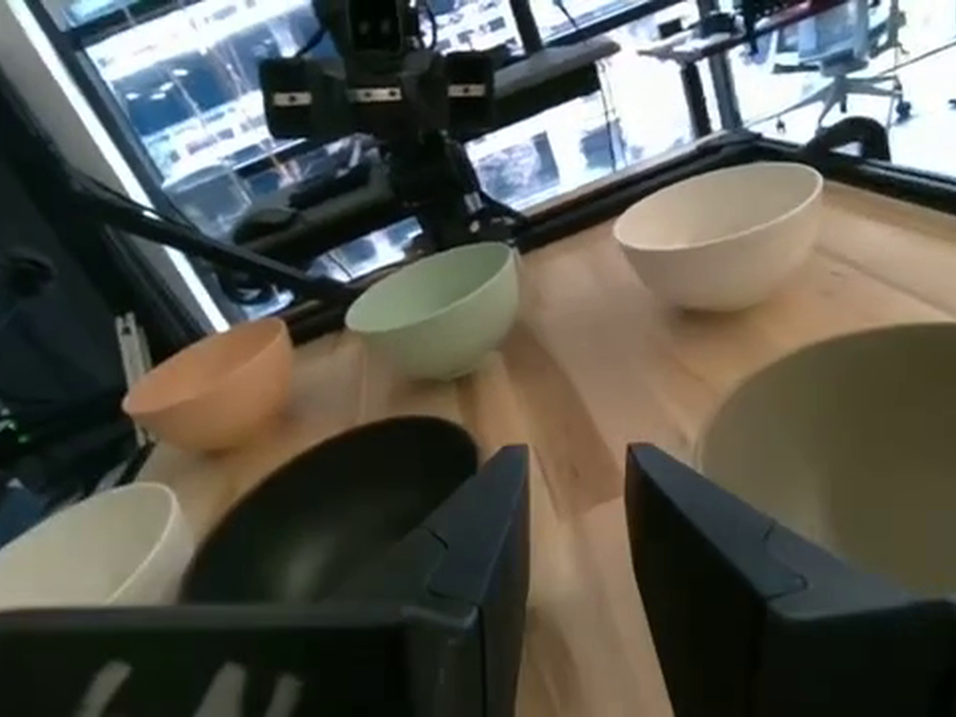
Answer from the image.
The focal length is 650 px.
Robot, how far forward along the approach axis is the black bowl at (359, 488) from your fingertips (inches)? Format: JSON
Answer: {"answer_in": 9.1}
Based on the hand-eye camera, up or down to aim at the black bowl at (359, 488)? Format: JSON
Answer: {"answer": "down"}
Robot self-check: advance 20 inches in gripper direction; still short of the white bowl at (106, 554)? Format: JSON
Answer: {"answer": false}
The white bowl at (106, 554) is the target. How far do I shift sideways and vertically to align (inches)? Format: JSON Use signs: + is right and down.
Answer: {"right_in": -10.8, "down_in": 7.9}
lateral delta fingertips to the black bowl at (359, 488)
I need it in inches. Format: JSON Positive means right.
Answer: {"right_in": -4.2}
